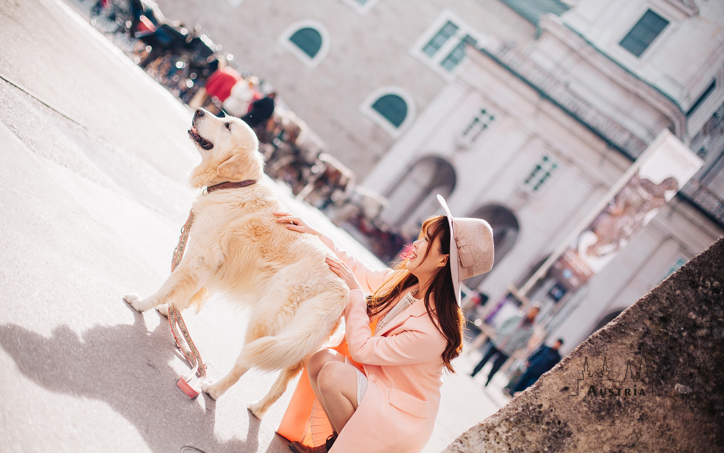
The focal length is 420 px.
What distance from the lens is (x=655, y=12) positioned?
66.9 feet

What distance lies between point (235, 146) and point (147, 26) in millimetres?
9947

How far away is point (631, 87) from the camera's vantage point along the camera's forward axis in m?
19.4

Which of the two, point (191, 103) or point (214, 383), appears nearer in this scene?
point (214, 383)

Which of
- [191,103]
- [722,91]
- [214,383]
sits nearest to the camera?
[214,383]

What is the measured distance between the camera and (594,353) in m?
2.07

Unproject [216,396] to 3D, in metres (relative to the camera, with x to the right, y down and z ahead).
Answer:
(-0.93, 1.08, 2.70)

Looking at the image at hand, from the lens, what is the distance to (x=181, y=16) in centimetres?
2452

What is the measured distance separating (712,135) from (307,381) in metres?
24.9

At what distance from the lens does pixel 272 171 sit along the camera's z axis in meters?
11.9

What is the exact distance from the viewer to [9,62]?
14.5ft

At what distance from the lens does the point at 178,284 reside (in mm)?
2820

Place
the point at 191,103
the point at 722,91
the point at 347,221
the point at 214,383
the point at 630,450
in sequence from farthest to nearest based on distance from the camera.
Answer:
1. the point at 722,91
2. the point at 347,221
3. the point at 191,103
4. the point at 214,383
5. the point at 630,450

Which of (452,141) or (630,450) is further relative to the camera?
(452,141)

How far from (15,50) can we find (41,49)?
23.2 inches

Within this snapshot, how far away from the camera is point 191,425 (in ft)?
7.68

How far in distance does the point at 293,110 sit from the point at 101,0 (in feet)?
42.4

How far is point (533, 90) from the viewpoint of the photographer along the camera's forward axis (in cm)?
1848

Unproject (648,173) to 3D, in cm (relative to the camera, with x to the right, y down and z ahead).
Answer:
(802, -147, 1187)

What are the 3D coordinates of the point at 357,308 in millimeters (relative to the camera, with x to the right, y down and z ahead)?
(-27, 486, 2502)

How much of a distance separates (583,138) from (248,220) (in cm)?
1868

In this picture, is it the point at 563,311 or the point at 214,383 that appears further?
the point at 563,311

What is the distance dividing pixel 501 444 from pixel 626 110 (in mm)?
21963
